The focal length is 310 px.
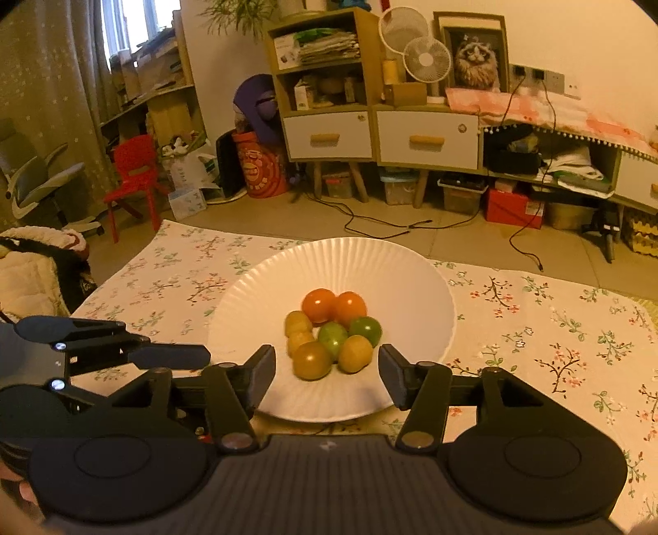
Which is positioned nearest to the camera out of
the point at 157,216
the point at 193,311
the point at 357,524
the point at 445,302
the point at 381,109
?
the point at 357,524

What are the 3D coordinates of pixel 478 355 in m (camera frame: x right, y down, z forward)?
(0.129, 0.064, 0.231)

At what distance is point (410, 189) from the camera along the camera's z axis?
1.13 meters

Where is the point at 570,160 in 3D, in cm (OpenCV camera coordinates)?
(83.9, -41.4, 74.3)

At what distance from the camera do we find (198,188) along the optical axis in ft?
4.73

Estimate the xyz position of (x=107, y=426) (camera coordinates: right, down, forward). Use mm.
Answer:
(-48, 32, 49)

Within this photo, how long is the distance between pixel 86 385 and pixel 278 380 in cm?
25.3

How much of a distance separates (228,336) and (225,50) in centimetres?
169.2

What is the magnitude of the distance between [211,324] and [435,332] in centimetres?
18.9

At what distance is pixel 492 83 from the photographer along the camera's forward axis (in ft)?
2.89

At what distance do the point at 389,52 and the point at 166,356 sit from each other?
1262 mm

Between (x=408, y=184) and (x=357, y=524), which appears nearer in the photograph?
(x=357, y=524)

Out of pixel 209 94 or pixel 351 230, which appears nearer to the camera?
pixel 351 230

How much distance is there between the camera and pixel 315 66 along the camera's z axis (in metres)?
0.93

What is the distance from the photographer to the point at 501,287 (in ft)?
0.94

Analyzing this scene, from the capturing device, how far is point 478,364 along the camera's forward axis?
0.737ft

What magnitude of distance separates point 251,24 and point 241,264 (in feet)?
4.34

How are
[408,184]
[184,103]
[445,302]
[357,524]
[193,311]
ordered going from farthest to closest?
[184,103] → [408,184] → [193,311] → [445,302] → [357,524]

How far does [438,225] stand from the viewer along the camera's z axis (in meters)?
1.03

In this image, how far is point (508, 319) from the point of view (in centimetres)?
25.1

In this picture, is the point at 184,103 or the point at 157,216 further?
the point at 184,103

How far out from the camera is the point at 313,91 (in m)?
1.07

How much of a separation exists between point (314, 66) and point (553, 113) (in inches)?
34.07
